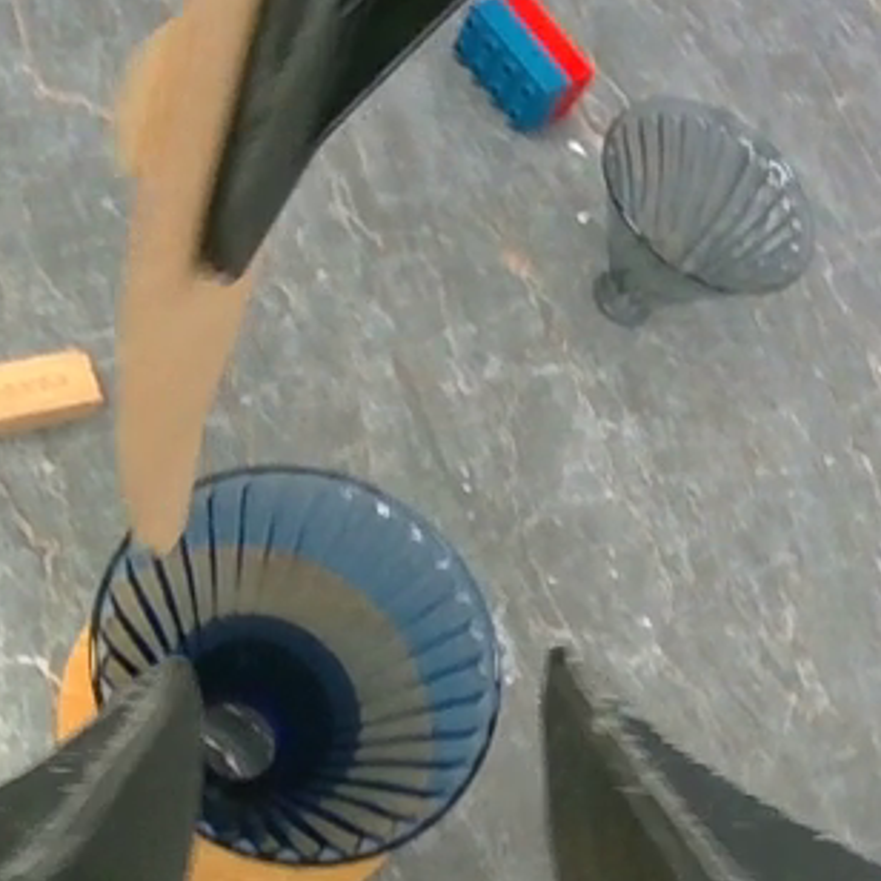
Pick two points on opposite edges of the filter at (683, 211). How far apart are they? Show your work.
Physical size: about 9.2 cm
Endpoints: (610, 211), (808, 211)
Apparent size = 808 - 610 = 198 px
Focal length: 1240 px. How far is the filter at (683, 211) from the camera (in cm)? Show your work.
Depth = focal length * physical size / apparent size = 1240 * 9.2 / 198 = 57.6 cm
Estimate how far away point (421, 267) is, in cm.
59.5
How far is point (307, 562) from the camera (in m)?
0.32
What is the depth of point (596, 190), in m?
0.66
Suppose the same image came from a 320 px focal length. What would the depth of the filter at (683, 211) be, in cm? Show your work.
Depth = focal length * physical size / apparent size = 320 * 9.2 / 198 = 14.9 cm
